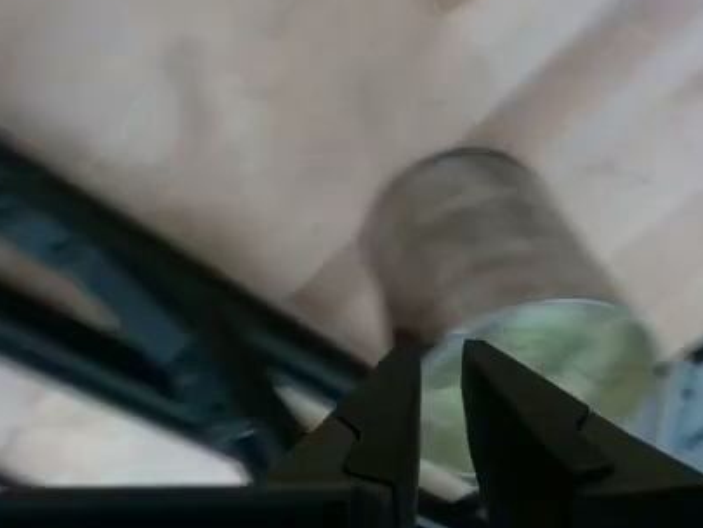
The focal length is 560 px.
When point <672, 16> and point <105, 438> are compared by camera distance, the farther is point <105, 438>.
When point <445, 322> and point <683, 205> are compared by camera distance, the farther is point <683, 205>.
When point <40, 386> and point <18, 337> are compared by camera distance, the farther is point <40, 386>.
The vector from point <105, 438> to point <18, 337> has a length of 9.7 centimeters.
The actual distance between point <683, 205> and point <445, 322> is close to 15.3 centimeters.
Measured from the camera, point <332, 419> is 7.3 centimeters away.
